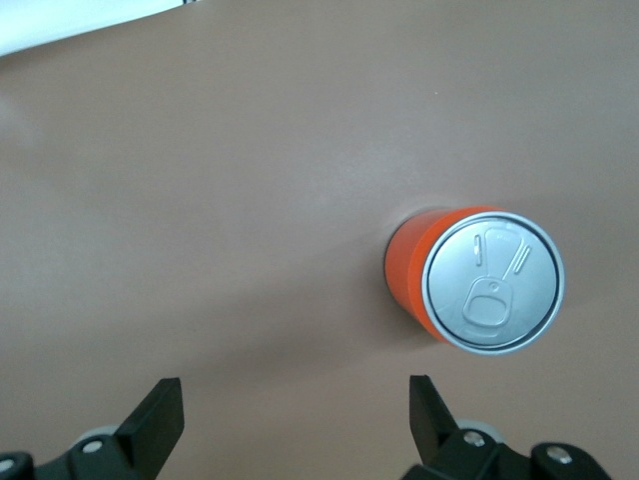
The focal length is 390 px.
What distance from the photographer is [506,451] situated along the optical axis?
0.377 feet

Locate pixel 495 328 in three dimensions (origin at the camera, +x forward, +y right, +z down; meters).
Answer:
(0.457, 0.206, 0.103)

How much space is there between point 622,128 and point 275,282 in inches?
24.43

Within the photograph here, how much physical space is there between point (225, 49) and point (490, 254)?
0.51 meters

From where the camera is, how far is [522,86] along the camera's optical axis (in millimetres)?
620

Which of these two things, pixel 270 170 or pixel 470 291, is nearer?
pixel 470 291

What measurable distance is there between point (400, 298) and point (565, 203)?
1.076 feet

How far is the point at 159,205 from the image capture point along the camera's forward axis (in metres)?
0.64

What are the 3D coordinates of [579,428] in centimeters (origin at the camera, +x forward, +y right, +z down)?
(65.3, 44.0, 31.9)

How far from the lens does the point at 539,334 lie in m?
0.46

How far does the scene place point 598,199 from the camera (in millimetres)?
629

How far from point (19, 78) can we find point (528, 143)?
2.753 ft

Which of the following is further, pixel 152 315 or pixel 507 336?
pixel 152 315

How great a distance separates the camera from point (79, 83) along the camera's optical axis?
2.056ft

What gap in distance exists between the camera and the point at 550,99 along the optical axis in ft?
2.04

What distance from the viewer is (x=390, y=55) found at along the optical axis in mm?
619

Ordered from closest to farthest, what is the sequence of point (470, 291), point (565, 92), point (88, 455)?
point (88, 455), point (470, 291), point (565, 92)
